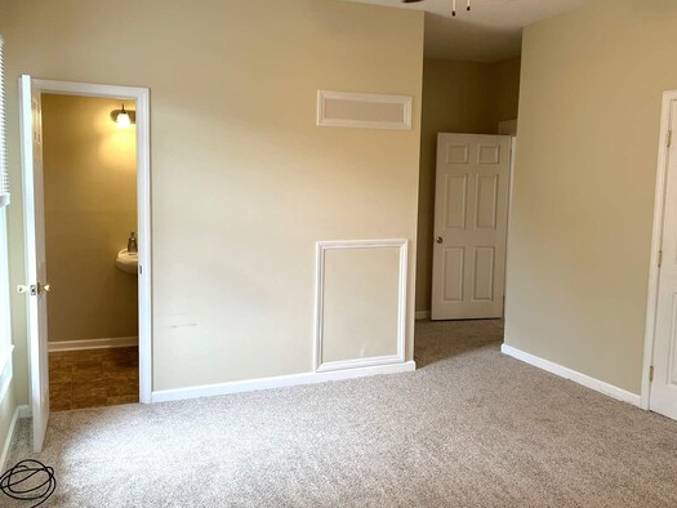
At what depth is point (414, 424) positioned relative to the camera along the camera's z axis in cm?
356

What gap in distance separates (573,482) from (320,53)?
123 inches

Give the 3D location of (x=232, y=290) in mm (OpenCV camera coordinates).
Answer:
(-729, 253, 4007)

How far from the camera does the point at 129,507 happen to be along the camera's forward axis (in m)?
2.65

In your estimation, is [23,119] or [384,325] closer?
[23,119]

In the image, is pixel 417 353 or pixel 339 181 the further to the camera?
pixel 417 353

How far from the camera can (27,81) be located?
2.98 metres

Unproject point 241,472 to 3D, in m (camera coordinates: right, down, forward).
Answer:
(-0.49, 1.11, 2.96)

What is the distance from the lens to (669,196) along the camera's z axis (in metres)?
3.55

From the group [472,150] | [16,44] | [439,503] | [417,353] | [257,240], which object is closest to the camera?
[439,503]

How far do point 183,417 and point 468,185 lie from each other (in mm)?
3857

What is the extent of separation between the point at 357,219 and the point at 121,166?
217 centimetres

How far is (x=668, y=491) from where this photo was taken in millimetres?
2777

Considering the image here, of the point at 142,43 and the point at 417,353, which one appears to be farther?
the point at 417,353

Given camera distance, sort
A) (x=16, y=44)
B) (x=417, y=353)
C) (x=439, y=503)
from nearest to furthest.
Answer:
(x=439, y=503) < (x=16, y=44) < (x=417, y=353)

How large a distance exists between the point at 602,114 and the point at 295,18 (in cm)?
227

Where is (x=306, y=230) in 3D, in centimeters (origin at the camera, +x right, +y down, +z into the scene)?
(-23, -17, 417)

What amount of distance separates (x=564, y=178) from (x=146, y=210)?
120 inches

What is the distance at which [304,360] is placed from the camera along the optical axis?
4276 millimetres

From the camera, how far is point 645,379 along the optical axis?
3759 millimetres

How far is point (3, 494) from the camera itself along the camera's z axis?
8.96 ft

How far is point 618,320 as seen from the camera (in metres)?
3.96

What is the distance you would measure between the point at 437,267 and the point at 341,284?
2.11 meters
